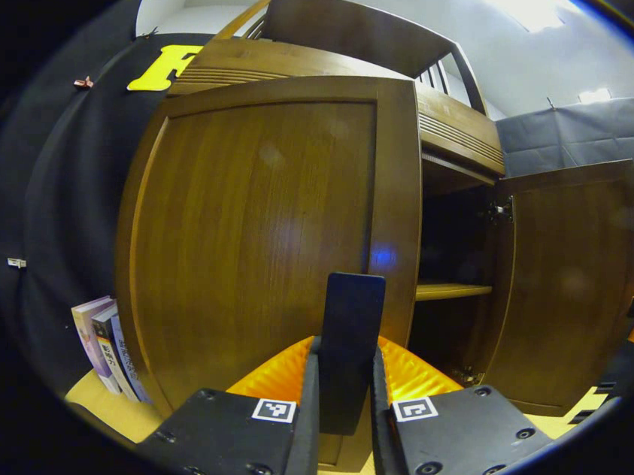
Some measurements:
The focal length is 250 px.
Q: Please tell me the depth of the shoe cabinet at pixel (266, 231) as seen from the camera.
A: Approximately 160mm.
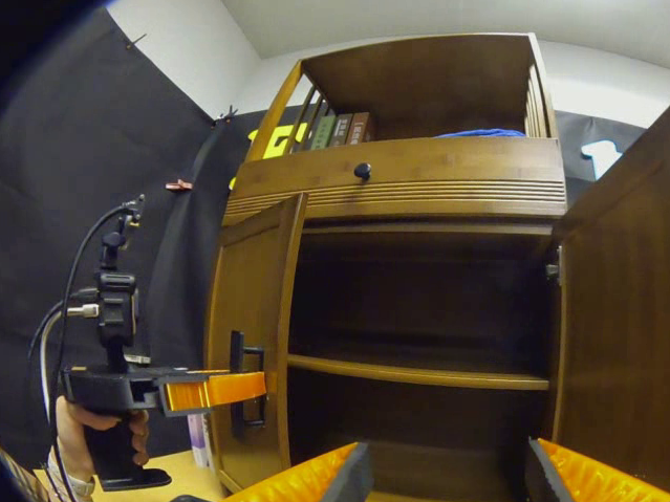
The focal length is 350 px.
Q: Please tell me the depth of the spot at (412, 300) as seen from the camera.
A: Approximately 786mm.
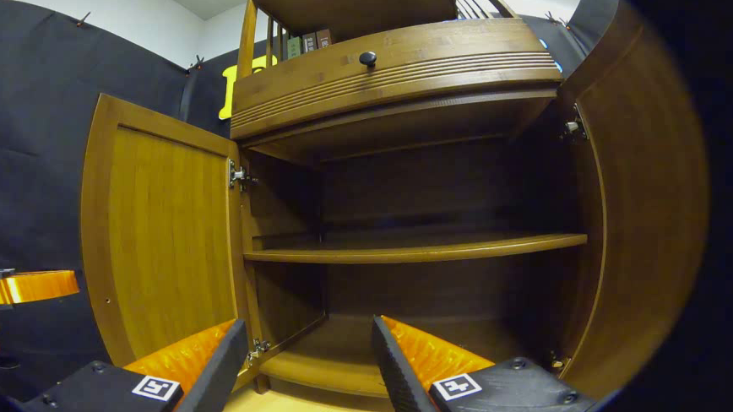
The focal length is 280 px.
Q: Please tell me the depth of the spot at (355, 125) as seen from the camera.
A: Approximately 427mm.
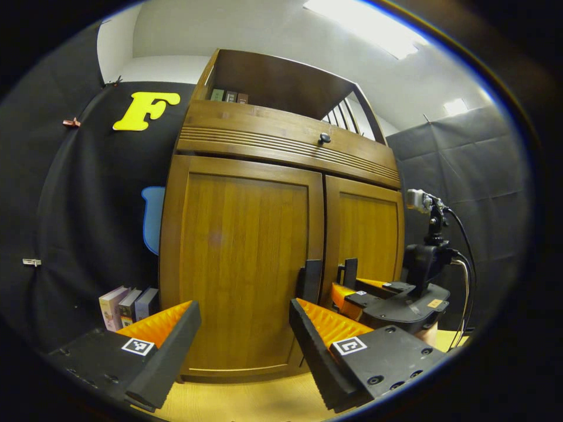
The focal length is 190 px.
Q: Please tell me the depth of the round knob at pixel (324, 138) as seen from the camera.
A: Approximately 353mm.
